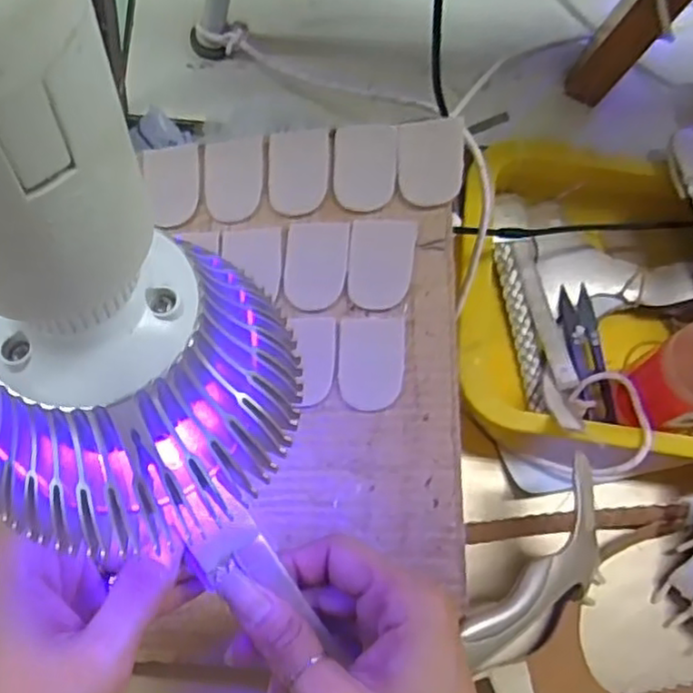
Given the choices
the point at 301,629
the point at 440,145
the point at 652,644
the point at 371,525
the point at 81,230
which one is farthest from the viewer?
the point at 652,644

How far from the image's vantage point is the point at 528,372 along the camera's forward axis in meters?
0.47

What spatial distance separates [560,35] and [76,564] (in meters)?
0.48

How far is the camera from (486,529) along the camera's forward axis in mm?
431

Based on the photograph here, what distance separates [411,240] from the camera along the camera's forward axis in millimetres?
373

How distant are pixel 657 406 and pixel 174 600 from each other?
313 millimetres

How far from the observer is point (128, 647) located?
0.20 metres

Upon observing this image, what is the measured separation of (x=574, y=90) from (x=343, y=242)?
0.769 feet

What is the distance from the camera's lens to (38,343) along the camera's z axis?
128 mm

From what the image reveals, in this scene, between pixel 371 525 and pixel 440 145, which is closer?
pixel 371 525

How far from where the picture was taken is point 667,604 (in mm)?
434

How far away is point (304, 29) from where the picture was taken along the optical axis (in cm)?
50.6

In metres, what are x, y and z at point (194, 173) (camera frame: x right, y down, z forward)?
(-0.089, -0.097, 0.391)

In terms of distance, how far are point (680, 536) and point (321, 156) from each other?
0.32 metres

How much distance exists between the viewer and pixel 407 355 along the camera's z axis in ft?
1.19

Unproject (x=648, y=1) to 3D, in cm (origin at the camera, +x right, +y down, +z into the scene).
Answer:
(15.8, -18.5, 44.5)

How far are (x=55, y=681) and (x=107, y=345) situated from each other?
13.3cm

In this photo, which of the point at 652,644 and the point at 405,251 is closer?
the point at 405,251

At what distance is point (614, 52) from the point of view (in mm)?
480

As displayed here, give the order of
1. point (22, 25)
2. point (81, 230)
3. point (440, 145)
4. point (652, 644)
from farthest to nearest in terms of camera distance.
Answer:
point (652, 644) → point (440, 145) → point (81, 230) → point (22, 25)

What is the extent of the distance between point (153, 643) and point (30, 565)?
141 millimetres

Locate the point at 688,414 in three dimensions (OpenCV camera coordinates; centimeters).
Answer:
(18.6, 4.3, 42.6)

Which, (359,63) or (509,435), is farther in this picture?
(359,63)
